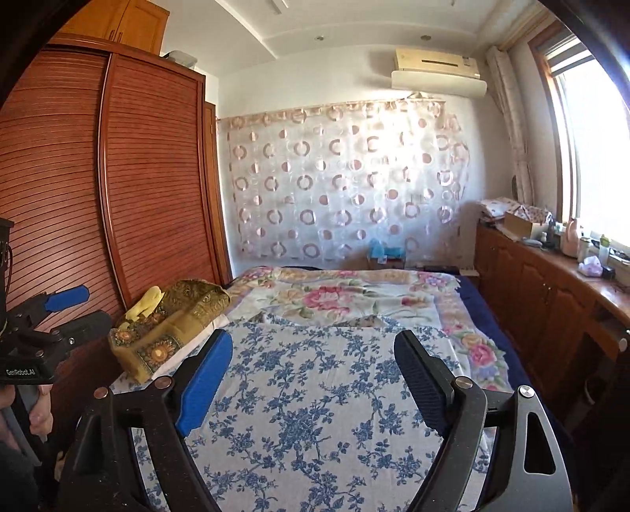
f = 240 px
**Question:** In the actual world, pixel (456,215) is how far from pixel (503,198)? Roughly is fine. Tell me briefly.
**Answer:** Straight-line distance, pixel (456,215) to pixel (503,198): 46 centimeters.

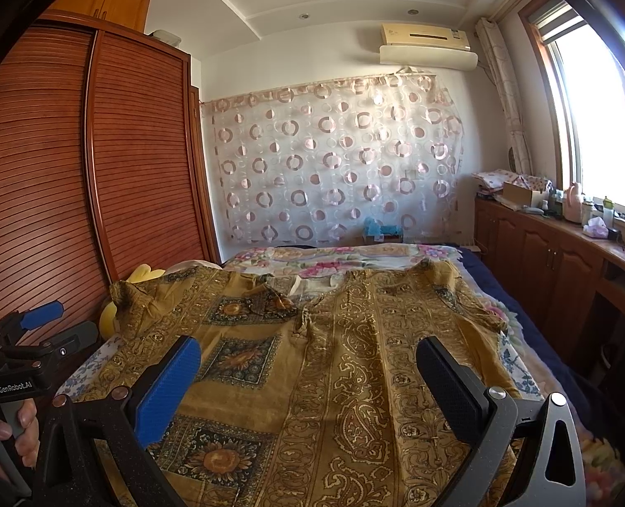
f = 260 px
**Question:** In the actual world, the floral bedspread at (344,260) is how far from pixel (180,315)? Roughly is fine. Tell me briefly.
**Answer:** Straight-line distance, the floral bedspread at (344,260) to pixel (180,315): 100 centimeters.

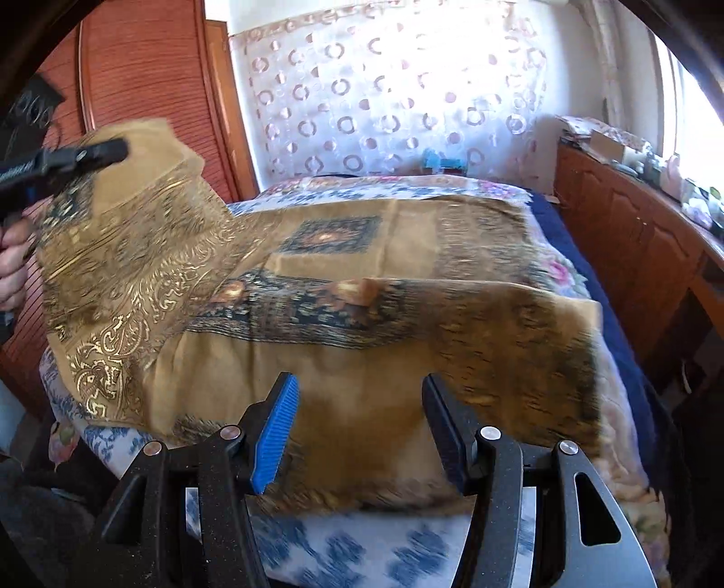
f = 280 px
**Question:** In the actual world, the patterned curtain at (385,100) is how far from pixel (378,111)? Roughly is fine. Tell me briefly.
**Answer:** Straight-line distance, the patterned curtain at (385,100) to pixel (378,111): 12 centimeters.

